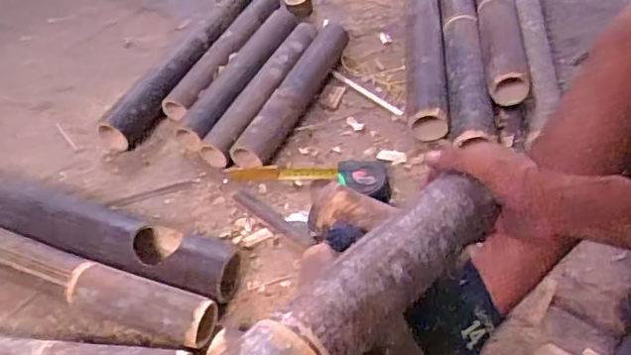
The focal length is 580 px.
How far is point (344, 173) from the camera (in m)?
0.901
